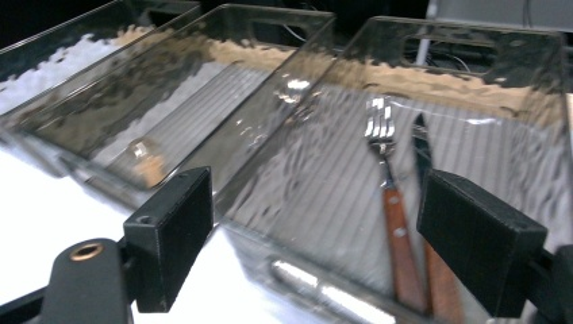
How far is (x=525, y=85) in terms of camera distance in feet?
0.858

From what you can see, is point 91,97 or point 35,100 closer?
point 35,100

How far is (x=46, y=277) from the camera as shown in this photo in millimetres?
216

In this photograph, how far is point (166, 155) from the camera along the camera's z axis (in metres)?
0.292

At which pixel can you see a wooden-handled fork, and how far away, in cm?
(388, 196), 22.9 cm

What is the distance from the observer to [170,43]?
32.2 cm

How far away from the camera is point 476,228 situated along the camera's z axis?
7.4 cm

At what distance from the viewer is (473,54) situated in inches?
59.46

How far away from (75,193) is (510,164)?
0.383m

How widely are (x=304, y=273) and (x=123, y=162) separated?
0.783 feet

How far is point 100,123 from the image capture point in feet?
0.969

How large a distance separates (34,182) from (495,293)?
0.373 metres

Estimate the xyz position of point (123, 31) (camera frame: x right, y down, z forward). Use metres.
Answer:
(-0.251, -0.202, 0.451)

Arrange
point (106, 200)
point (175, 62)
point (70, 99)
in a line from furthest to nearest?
point (175, 62), point (70, 99), point (106, 200)

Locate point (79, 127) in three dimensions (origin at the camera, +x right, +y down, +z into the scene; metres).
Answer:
(-0.201, -0.033, 0.282)

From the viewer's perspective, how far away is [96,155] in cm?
30.7

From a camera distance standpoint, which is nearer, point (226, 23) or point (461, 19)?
point (226, 23)

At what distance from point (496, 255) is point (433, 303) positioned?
0.123 m

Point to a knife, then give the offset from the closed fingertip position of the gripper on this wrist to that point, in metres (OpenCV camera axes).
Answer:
(420, 153), offset (0.110, -0.014, 0.145)
